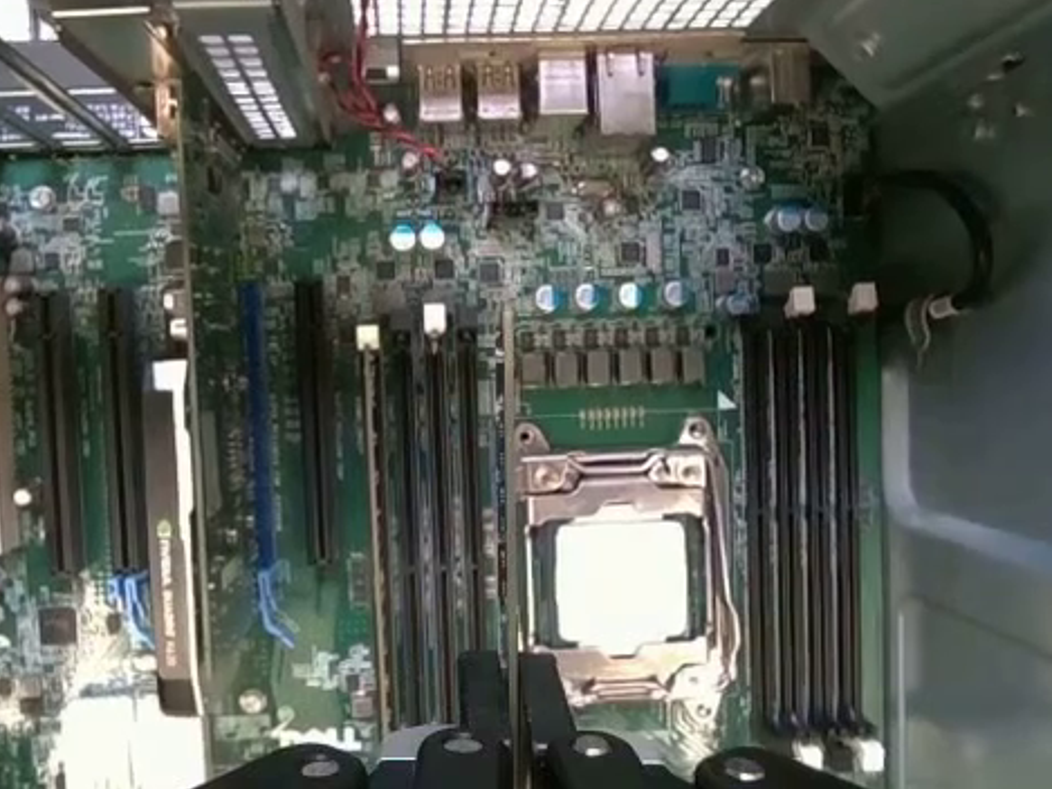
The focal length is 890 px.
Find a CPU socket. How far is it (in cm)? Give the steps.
Position in the image: (629, 527)
Opposite edges: (623, 452), (637, 700)
Size in the image = √((637 - 623)² + (700 - 452)²) = 248 px
Actual size ≈ 8.2 cm
Distance = focal length × actual size / size in the image = 890 × 8.2 / 248 = 29.4 cm
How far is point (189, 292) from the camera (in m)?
0.213
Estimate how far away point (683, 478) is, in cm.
28.6
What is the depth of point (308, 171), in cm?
28.3
